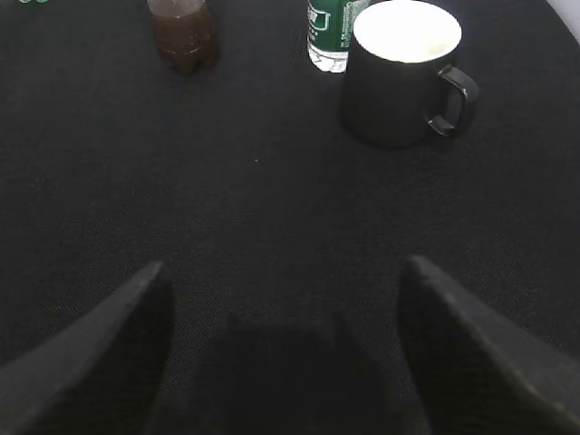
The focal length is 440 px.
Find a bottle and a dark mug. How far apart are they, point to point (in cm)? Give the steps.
Bottle: pixel (184, 31), depth ≈ 37.1 cm
Dark mug: pixel (401, 77), depth ≈ 29.5 cm
Offset across the image ≈ 17.2 cm
Depth offset = 37.1 − 29.5 = 7.6 cm
Distance = √(offset across the image² + depth offset²) = √(17.2² + 7.6²) = 18.8 cm
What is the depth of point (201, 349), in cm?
25.5
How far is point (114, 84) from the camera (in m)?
0.396
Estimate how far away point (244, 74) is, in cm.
39.5
